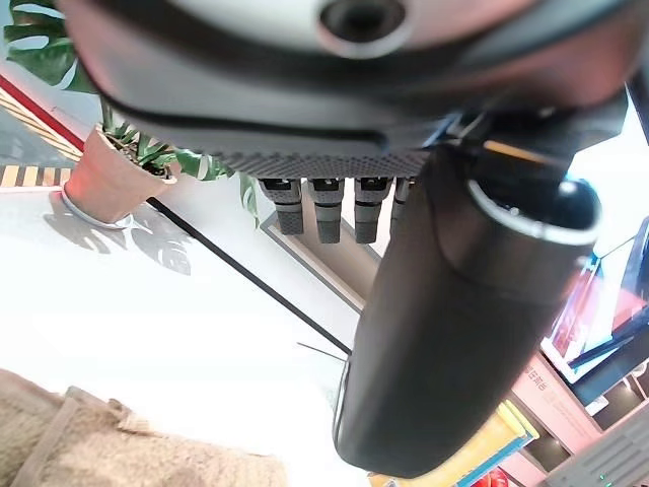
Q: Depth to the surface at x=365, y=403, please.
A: 0.089 meters
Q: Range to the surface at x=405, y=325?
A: 0.069 meters
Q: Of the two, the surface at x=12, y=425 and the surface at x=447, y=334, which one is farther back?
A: The surface at x=12, y=425
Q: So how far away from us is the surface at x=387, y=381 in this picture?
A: 0.080 meters
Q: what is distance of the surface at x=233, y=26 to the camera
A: 0.039 meters
